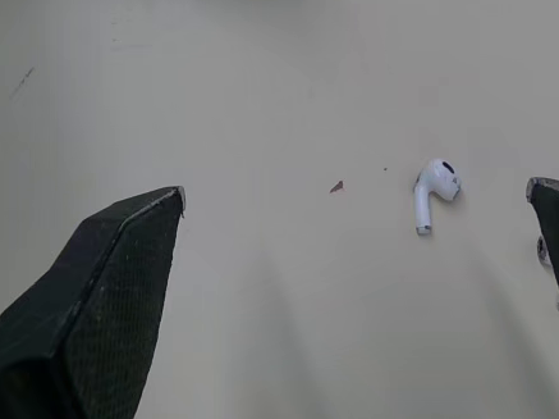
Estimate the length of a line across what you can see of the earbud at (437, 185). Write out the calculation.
Actual size ≈ 2.5 cm
Opposite edges: (415, 216), (451, 167)
Size in pixels = √((451 - 415)² + (216 - 167)²) = 61 px
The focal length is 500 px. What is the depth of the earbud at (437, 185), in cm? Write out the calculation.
Depth = focal length · actual size / size in pixels = 500 · 2.5 / 61 = 20.5 cm
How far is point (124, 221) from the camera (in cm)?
7.7
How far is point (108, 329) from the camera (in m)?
0.07
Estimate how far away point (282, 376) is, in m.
0.17
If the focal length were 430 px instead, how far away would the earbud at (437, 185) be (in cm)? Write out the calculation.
Depth = focal length · actual size / size in pixels = 430 · 2.5 / 61 = 17.6 cm
